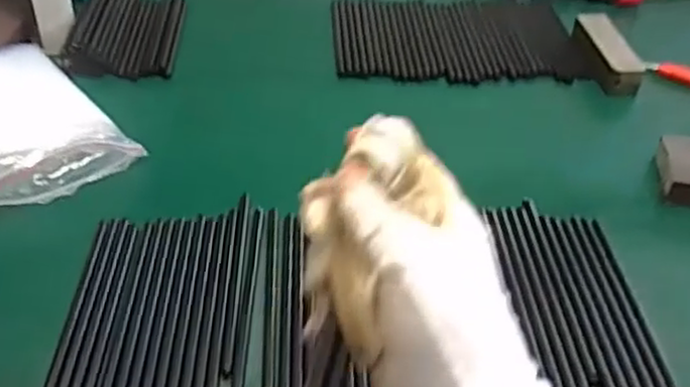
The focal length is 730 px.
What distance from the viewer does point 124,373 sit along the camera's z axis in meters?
0.457

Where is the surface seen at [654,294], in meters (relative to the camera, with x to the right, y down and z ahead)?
(0.237, 0.078, 0.580)

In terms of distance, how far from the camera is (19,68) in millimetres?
716

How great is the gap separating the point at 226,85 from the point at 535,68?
0.331 m

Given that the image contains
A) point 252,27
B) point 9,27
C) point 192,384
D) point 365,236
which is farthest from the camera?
point 252,27

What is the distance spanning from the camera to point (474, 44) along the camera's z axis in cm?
82.9

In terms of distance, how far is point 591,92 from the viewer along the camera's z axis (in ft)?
2.546

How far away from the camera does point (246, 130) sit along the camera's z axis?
693mm

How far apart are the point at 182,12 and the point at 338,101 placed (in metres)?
0.259

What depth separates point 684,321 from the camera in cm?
57.0

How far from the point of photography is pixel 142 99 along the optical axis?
71.7cm

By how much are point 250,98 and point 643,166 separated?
1.223 feet

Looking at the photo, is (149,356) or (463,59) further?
(463,59)

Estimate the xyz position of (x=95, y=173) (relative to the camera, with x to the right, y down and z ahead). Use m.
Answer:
(-0.215, -0.017, 0.616)

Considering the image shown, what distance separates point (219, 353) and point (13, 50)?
448 mm

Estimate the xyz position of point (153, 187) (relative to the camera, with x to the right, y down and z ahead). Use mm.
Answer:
(-165, -5, 621)

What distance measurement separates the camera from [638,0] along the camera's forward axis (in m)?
0.938

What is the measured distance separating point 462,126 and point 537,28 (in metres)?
0.236

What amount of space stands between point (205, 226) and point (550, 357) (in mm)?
268

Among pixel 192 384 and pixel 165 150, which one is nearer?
pixel 192 384

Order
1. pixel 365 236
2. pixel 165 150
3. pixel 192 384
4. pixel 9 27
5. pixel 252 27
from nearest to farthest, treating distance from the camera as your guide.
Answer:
1. pixel 365 236
2. pixel 192 384
3. pixel 165 150
4. pixel 9 27
5. pixel 252 27

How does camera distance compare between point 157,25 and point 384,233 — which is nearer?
point 384,233

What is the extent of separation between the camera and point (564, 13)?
0.909 meters
